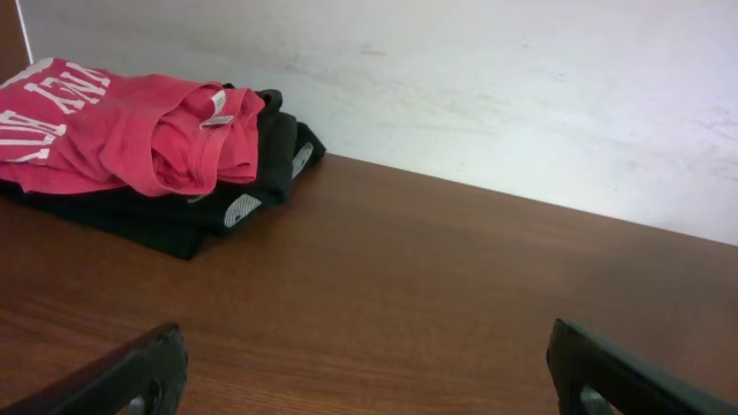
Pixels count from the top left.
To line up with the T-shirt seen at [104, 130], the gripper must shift left.
